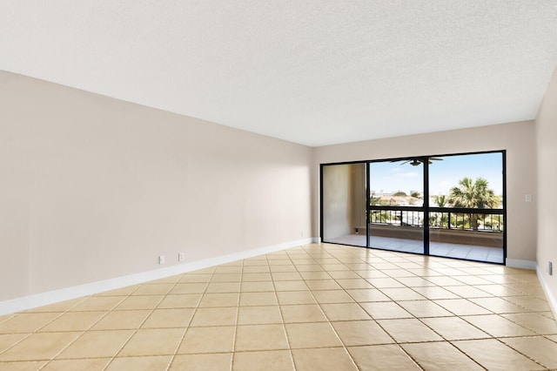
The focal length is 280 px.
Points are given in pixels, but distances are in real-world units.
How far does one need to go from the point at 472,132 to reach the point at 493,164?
712 millimetres

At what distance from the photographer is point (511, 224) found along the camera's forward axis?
4.73m

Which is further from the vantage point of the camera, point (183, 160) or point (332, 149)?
point (332, 149)

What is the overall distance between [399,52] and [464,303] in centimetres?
268

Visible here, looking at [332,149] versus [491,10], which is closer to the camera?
[491,10]

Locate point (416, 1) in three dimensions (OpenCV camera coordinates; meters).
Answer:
(0.88, -1.17, 1.80)

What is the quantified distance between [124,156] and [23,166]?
3.33 ft

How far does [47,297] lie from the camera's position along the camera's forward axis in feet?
10.0

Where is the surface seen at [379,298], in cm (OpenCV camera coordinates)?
(116, 128, 323)

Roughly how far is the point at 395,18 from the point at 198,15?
137 cm

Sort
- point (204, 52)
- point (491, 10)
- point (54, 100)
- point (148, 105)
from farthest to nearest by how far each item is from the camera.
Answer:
point (148, 105) > point (54, 100) > point (204, 52) > point (491, 10)

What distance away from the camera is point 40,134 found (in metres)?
3.08

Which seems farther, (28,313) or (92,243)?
(92,243)

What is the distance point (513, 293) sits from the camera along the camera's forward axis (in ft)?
11.2

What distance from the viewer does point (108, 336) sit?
2379mm

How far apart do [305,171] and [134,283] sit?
4.45m

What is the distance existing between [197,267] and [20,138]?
279 centimetres

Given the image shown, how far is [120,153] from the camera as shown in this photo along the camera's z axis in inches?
146

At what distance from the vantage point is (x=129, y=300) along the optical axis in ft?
10.6

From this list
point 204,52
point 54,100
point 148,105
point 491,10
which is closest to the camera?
point 491,10

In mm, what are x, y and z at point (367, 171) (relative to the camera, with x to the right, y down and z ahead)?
(2009, -323, 6395)

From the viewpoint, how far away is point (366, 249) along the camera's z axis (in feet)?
20.4

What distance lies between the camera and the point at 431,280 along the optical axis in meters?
3.90
